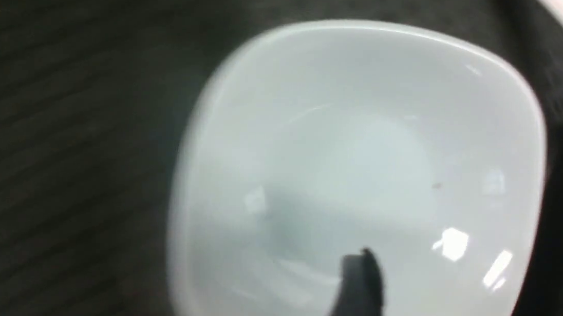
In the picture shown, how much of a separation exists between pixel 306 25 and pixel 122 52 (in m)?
0.079

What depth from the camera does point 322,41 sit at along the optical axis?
16.9cm

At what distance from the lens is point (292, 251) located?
0.194 m

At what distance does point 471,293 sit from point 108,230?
0.151 metres

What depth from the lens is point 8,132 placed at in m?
0.195

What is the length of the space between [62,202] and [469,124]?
0.545 ft

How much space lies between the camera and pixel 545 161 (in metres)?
0.194

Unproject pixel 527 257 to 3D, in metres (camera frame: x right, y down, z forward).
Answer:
(0.096, 0.039, 0.176)

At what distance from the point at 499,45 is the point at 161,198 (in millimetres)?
156

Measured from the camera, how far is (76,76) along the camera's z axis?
195 mm

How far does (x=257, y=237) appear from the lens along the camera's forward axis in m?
0.191

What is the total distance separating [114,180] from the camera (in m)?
0.196

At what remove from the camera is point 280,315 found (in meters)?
0.182

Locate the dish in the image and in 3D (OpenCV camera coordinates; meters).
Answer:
[359,144], at (0.033, -0.005, 0.193)

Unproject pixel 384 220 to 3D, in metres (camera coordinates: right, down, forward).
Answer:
(0.044, 0.026, 0.195)
